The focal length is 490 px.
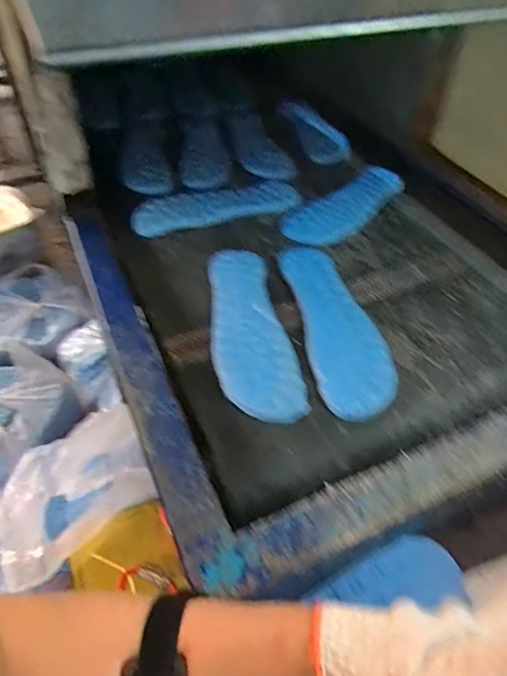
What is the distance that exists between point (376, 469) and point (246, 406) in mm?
130

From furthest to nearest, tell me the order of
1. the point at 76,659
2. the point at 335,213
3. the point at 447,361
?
the point at 335,213 > the point at 447,361 > the point at 76,659

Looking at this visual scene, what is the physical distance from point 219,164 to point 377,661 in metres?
0.717

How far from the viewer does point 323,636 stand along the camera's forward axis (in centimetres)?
26.0

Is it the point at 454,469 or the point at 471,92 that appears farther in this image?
the point at 471,92

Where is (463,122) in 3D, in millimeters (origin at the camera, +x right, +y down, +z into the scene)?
(339, -347, 786)

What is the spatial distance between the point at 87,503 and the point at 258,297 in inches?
18.18

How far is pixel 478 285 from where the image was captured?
607 millimetres

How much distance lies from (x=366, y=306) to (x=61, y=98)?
1.467 ft

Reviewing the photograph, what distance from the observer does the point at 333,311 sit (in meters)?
0.562

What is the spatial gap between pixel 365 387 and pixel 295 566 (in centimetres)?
18.8

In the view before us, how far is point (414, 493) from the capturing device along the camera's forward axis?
0.411 meters

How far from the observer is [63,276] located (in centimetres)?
136.7

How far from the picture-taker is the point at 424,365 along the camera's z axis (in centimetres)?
51.8

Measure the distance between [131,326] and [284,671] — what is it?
370 mm

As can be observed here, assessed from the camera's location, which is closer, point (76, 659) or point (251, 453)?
point (76, 659)

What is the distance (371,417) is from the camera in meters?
0.472

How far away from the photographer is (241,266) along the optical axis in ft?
1.987

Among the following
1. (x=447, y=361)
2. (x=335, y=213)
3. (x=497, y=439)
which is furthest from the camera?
(x=335, y=213)

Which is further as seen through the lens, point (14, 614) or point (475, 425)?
point (475, 425)

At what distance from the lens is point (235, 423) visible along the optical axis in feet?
1.505

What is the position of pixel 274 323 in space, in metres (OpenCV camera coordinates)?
(0.023, -0.016, 0.541)

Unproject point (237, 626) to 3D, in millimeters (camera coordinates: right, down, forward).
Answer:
(-9, 164, 277)
